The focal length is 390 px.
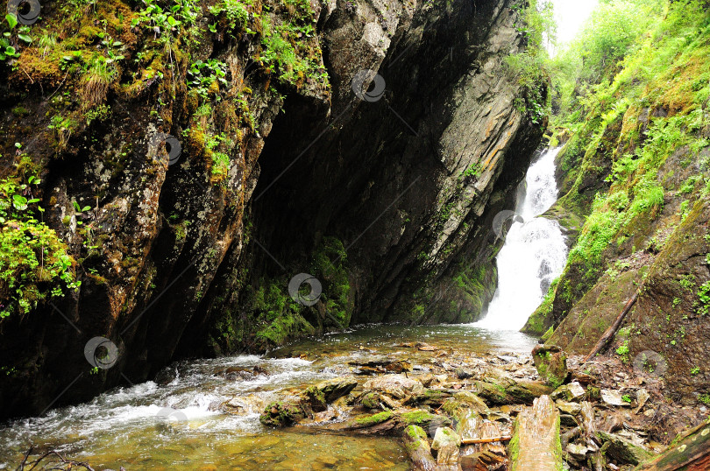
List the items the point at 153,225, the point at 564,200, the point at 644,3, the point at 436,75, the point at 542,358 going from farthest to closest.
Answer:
the point at 644,3
the point at 564,200
the point at 436,75
the point at 542,358
the point at 153,225

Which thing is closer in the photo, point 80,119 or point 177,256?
point 80,119

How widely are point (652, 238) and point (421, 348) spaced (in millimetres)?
6288

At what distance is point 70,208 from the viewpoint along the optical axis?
468 cm

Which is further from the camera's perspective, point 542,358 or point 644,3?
point 644,3

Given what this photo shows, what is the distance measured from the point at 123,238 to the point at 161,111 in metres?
1.85

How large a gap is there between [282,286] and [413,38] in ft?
31.2

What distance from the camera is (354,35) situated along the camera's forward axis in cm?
1105

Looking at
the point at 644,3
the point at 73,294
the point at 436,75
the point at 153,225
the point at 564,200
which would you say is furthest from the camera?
the point at 644,3

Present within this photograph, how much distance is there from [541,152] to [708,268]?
103 ft

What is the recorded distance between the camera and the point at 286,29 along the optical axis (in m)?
9.08

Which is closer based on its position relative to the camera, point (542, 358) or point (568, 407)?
point (568, 407)

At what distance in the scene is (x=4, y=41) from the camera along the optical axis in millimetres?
4465

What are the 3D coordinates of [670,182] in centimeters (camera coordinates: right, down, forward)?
(771, -129, 955)

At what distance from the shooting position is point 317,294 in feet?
48.1

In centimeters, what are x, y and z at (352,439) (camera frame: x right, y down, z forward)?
(-3, 243, 467)

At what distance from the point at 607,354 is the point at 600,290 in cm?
271

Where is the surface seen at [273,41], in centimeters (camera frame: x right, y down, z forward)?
(-178, -427, 862)

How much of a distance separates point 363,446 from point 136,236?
3991 mm

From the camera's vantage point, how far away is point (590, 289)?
34.8ft

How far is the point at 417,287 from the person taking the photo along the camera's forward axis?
63.9ft

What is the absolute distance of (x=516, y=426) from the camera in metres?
4.11

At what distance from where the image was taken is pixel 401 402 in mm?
5676
